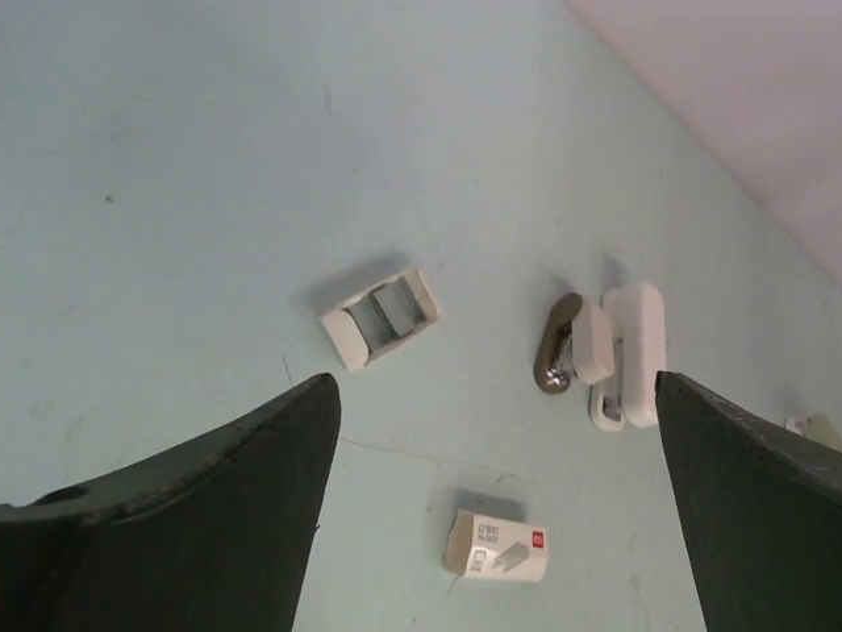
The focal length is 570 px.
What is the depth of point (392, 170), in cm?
31.8
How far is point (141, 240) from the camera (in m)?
0.226
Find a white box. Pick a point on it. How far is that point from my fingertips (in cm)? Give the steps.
Where the fingertips would meet: pixel (496, 385), depth: about 14.9 cm
White box: pixel (497, 549), depth: about 28.5 cm
Forward = object depth - fingertip depth = 28.5 - 14.9 = 13.6 cm
Right of the fingertips: about -0.1 cm
Down from the fingertips: about 9.9 cm
Straight-line distance = sqrt(forward^2 + right^2 + down^2) = sqrt(13.6^2 + (-0.1)^2 + 9.9^2) = 16.8 cm
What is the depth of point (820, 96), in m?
0.516
